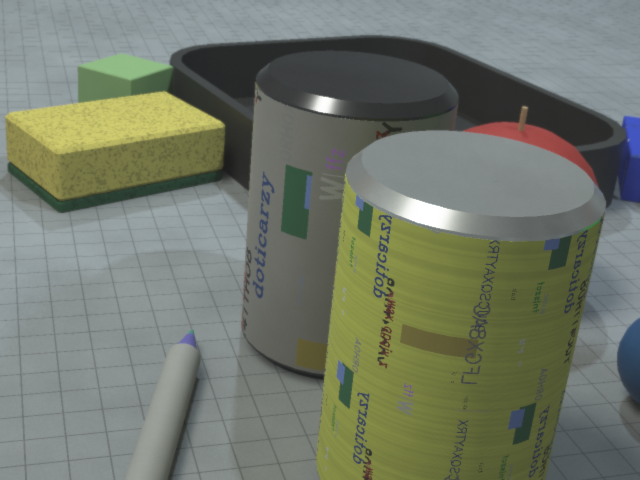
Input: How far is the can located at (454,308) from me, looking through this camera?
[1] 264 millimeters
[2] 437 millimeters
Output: [1]
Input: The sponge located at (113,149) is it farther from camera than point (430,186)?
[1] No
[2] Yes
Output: [2]
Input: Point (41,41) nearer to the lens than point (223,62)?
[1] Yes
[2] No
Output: [2]
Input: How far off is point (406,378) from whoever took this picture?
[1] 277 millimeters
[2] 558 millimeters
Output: [1]
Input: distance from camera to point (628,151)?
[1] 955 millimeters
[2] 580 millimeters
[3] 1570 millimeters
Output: [2]
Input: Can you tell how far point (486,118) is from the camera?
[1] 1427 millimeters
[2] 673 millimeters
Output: [2]
